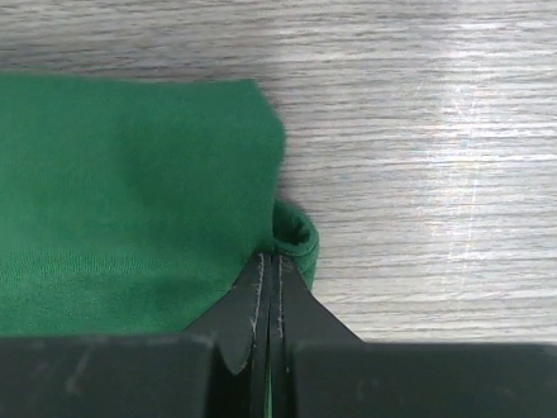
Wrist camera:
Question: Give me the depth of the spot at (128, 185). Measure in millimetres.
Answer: 143 millimetres

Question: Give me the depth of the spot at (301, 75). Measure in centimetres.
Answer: 13.6 centimetres

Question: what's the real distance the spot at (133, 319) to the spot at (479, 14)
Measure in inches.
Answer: 5.4 inches

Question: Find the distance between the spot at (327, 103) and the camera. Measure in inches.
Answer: 5.5 inches

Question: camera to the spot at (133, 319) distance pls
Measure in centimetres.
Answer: 16.1 centimetres

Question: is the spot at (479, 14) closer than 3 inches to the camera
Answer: no

